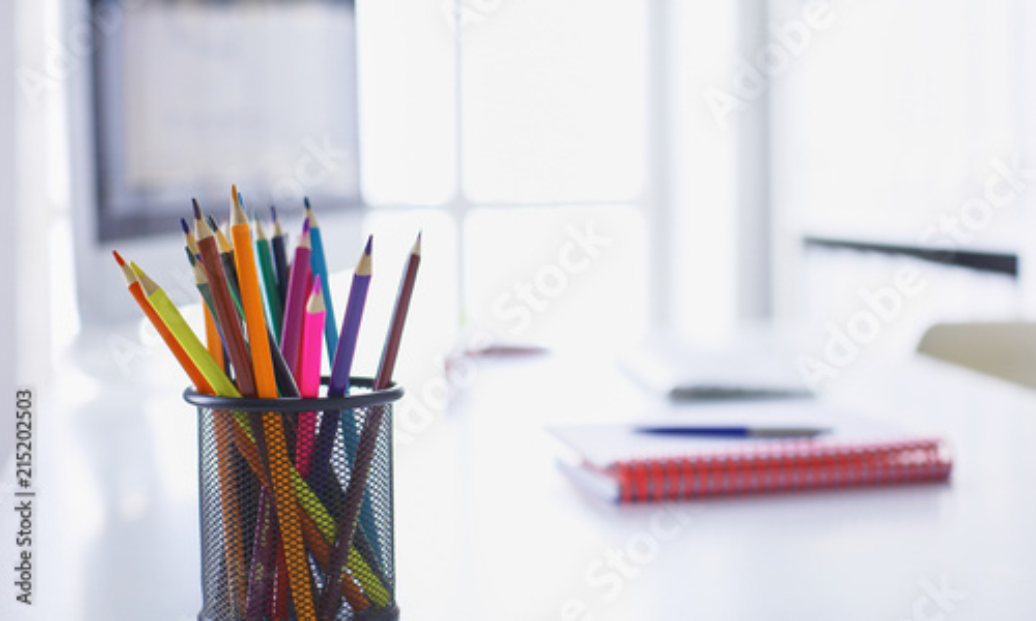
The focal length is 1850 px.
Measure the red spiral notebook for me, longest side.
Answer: About 0.217 metres.
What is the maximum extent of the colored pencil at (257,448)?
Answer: About 0.164 metres.
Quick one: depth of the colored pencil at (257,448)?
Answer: About 0.726 metres.
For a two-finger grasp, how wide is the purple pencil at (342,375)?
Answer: About 0.006 metres.
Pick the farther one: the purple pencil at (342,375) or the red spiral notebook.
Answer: The red spiral notebook.
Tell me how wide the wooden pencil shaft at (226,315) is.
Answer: About 0.008 metres.
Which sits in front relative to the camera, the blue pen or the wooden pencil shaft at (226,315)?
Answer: The wooden pencil shaft.
